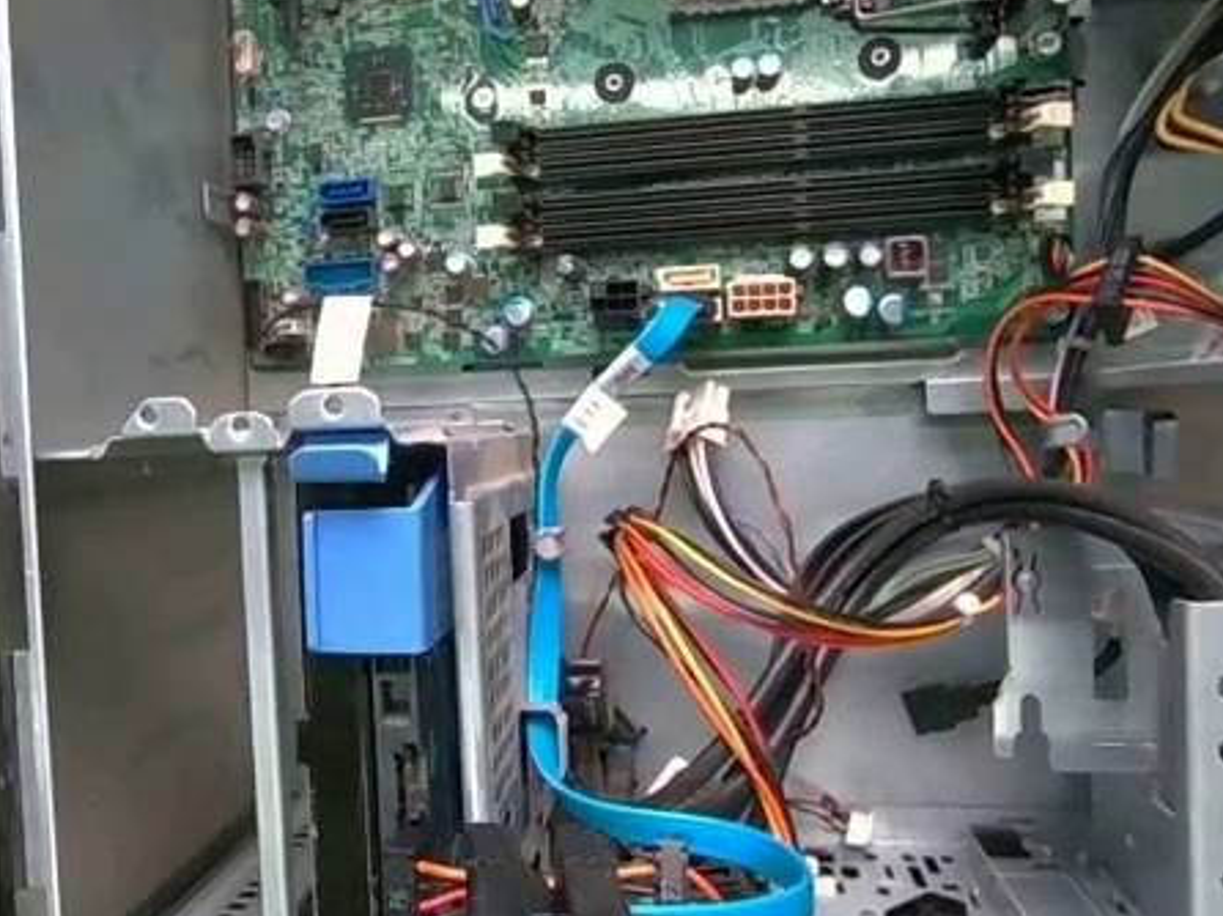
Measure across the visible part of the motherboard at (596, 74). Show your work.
True size ≈ 24.3 cm
Opposite edges: (234, 74), (1070, 74)
Apparent size = 1070 − 234 = 836 px
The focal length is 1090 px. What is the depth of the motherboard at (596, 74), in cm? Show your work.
Depth = focal length × true size ÷ apparent size = 1090 × 24.3 ÷ 836 = 31.7 cm
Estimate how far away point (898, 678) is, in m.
0.33
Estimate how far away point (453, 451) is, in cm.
20.6
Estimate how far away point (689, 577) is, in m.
0.26
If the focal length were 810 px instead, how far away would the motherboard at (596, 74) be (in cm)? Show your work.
Depth = focal length × true size ÷ apparent size = 810 × 24.3 ÷ 836 = 23.5 cm
